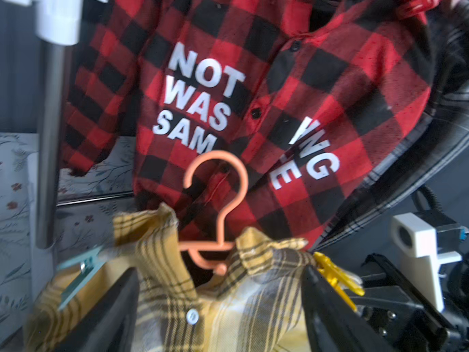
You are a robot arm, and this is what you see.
Input: Given that the yellow plaid shirt at pixel (249, 305) won't move, must the yellow plastic clothespin at pixel (335, 271) go left or right to reach it?
Output: Left.
Input: Which way — left or right — should the gripper slide to avoid the red shirt at pixel (310, 102)?
Output: Left.
Input: Would going 0.2 metres forward take the gripper's fingertips beyond the yellow plastic clothespin at pixel (335, 271)? Reply YES or NO.
Output: YES.
Input: The yellow plaid shirt at pixel (249, 305) remains still. In the picture, must the red shirt at pixel (310, 102) travel down or up to get to it?
Output: Down.
